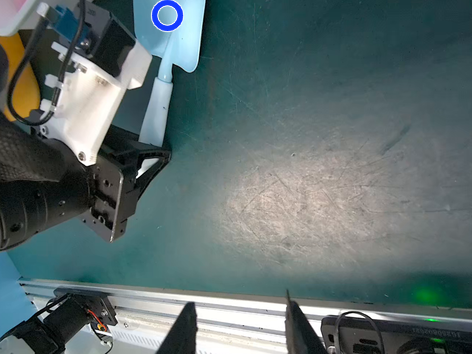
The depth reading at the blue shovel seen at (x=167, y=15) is 21 cm.
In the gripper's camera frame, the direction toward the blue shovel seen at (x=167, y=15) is up.
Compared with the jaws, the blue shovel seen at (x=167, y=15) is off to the left.
